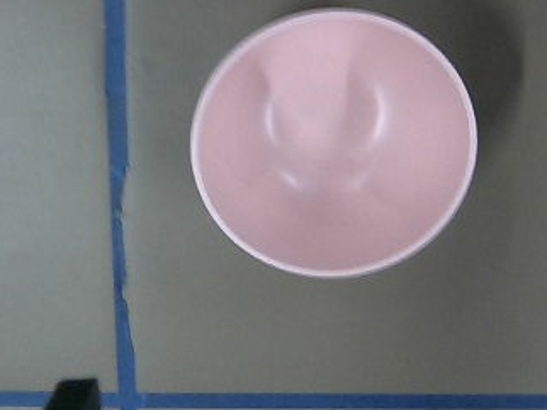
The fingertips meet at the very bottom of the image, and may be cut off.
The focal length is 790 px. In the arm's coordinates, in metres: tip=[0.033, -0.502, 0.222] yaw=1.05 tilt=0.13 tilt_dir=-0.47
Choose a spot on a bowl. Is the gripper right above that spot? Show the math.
Bowl: at (333, 123)
Where the gripper would land: (302, 118)
Gap right in the picture: about 0.015 m
Gap up in the picture: about -0.003 m
Picture right, in the arm's axes = (cos(yaw), sin(yaw)) = (cos(1.05), sin(1.05)) = (0.498, 0.867)
Picture up, in the arm's axes = (-sin(yaw), cos(yaw)) = (-0.867, 0.498)
Move = gap right * picture right + gap up * picture up = 0.015 * (0.498, 0.867) + (-0.003) * (-0.867, 0.498) = (0.010, 0.012) m
New position = tip + move = (0.033, -0.502) + (0.010, 0.012) = (0.043, -0.490) m
Distance to move = sqrt(0.010^2 + 0.012^2) = 0.016 m
Lined up (within 0.02 m)? 0.016 < 0.02, so yes
